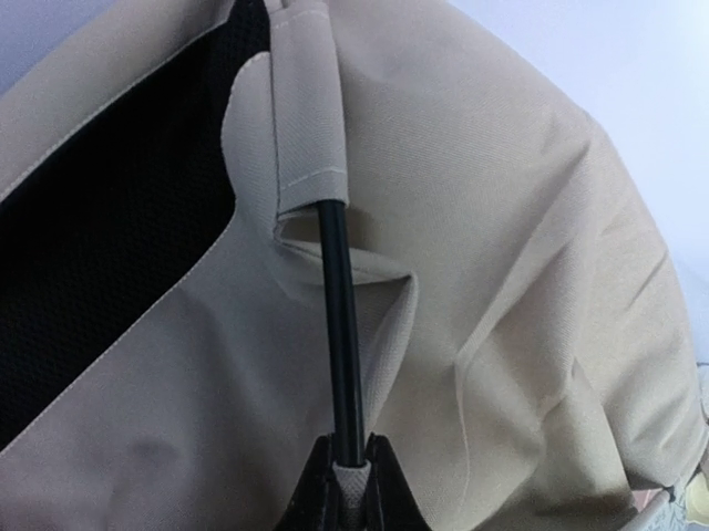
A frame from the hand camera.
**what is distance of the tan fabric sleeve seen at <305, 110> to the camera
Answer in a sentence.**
In this image, the depth of the tan fabric sleeve seen at <305, 110> is roughly 0.098 meters.

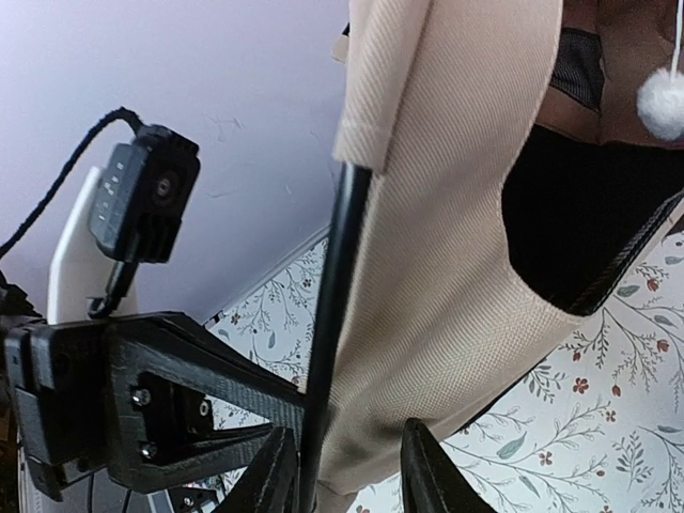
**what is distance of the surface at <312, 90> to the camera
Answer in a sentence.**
In this image, the depth of the surface at <312, 90> is roughly 0.491 meters.

